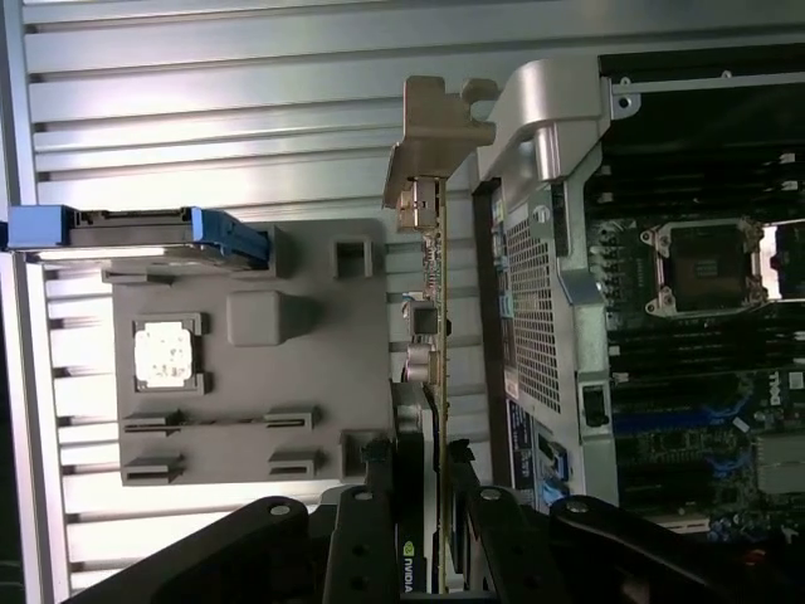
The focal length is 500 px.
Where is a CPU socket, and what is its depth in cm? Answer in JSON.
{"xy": [708, 273], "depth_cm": 38.5}
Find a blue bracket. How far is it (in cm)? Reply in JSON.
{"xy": [216, 229], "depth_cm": 24.8}
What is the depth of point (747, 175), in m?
0.384
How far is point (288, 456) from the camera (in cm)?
38.7
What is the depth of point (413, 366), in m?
0.161
